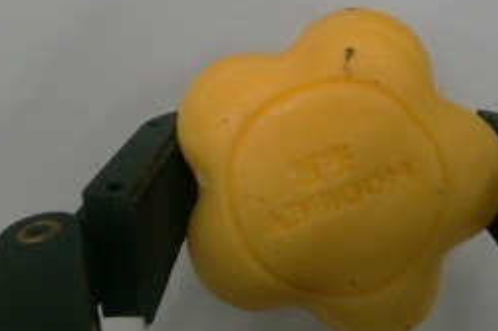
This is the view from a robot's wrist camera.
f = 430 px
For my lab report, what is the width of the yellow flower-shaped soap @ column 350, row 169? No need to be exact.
It measures about 5 cm.
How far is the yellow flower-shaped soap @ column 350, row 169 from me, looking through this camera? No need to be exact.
It's roughly 7 cm from the lens.
